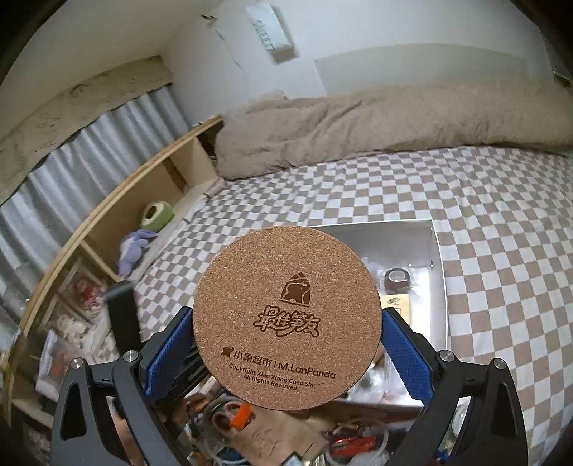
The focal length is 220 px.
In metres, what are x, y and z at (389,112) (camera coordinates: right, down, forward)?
(0.369, -0.488, 0.641)

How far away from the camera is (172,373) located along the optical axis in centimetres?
7.4

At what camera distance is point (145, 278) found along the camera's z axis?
25.69 inches

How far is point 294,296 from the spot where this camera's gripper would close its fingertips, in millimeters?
34

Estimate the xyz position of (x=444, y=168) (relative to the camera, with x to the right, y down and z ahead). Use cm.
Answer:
(46.5, -23.3, 51.1)

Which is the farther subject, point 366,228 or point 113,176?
point 113,176

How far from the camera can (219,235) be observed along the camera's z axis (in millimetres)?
690

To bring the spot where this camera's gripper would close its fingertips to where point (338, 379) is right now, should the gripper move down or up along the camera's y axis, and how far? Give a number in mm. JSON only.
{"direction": "down", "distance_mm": 26}

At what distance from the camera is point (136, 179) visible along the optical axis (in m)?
0.642

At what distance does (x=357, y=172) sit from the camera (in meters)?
0.671

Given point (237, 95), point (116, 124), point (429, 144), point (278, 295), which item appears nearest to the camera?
point (278, 295)

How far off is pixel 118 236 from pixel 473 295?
116.9cm

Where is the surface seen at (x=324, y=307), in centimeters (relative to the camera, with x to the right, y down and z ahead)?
(1.7, 2.8, 9.8)

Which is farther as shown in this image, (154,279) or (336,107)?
(336,107)

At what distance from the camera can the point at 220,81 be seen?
0.938 meters

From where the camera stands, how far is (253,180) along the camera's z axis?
91.0 centimetres

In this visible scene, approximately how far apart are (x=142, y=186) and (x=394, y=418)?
1198 mm

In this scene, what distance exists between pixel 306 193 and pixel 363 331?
0.628 m

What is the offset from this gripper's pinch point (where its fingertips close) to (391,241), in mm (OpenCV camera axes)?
(168, -44, 208)

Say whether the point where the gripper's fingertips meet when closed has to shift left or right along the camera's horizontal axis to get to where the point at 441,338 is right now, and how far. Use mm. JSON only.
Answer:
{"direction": "right", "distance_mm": 166}

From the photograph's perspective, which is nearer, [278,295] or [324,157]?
[278,295]

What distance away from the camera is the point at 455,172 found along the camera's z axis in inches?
18.84

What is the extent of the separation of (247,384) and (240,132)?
98.9cm

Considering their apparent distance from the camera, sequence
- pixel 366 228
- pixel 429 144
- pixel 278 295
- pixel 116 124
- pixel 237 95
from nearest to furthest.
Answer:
pixel 278 295 < pixel 366 228 < pixel 429 144 < pixel 116 124 < pixel 237 95

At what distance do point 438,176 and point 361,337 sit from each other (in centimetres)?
61.2

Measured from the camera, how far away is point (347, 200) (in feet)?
1.885

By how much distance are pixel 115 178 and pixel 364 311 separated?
1166 mm
